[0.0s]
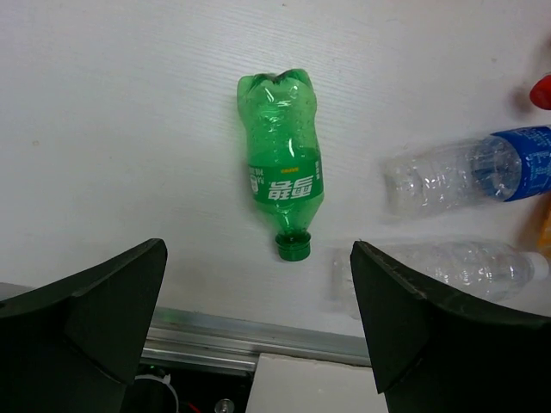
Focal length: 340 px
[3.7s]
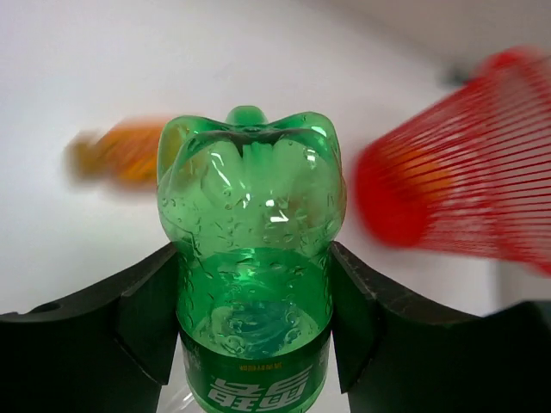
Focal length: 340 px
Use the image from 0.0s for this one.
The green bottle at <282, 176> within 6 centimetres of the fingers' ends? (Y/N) N
